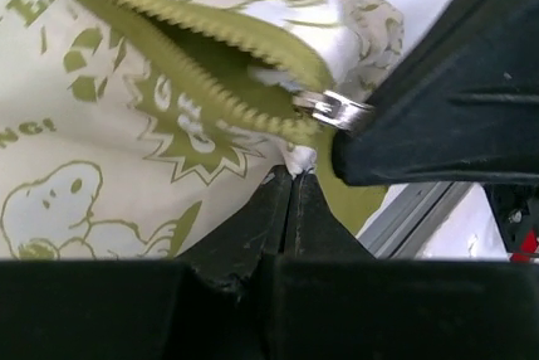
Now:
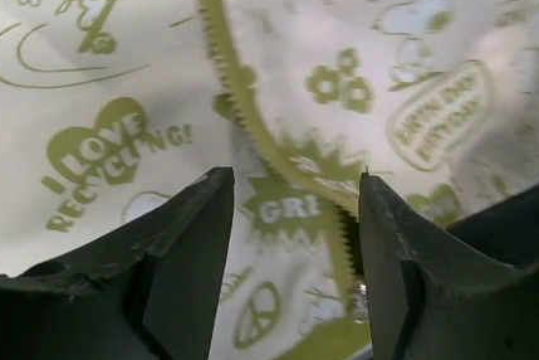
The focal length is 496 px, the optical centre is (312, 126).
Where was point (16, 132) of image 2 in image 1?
out of view
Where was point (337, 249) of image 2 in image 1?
hidden
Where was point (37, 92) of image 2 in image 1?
out of view
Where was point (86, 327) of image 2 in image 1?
on the gripper
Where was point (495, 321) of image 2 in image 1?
on the gripper
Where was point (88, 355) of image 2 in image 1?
on the gripper
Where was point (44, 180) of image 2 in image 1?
out of view
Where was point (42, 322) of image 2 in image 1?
on the gripper
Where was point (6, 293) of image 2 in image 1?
on the gripper
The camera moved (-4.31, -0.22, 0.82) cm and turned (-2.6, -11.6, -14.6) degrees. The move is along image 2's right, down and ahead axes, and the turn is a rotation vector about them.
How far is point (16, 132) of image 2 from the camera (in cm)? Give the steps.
Same point in image 1: out of view, so can't triangulate
Depth ≈ 15.5 cm
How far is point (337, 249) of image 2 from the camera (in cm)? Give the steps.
Same point in image 1: hidden, so can't triangulate
Depth ≈ 23.0 cm
